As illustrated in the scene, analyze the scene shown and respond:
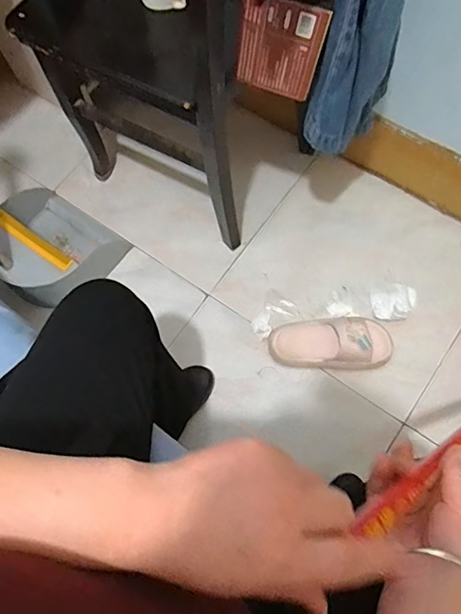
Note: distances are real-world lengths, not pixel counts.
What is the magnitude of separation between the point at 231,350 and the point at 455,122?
0.669 m

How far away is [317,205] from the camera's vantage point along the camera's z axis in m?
1.192

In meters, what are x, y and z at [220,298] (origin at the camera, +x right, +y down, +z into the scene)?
(-0.025, -0.020, 1.100)

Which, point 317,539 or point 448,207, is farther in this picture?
point 448,207

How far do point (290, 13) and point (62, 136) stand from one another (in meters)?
0.811

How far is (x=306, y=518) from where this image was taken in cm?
23.9

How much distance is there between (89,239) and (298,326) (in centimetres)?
58.9

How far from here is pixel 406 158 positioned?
1.141 m

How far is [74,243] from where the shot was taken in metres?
1.191

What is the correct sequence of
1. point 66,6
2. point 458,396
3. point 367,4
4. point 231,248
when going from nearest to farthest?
point 367,4
point 66,6
point 458,396
point 231,248

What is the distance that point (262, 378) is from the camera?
102.1 centimetres

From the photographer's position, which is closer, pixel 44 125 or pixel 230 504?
pixel 230 504

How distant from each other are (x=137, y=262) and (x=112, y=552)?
93.7cm

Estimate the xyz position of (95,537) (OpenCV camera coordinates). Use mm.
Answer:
(-70, 119, 238)

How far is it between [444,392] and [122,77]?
941 millimetres

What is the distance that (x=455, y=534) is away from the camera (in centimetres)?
34.9

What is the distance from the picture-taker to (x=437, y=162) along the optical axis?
110.6 cm

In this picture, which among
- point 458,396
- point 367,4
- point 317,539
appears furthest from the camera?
point 458,396

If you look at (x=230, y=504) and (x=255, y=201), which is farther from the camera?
(x=255, y=201)

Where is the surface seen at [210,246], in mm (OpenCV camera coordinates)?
(-51, -149, 1166)

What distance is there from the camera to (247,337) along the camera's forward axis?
105.9 centimetres

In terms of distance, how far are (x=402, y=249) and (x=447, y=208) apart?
0.172 m

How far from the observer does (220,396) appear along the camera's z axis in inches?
39.89
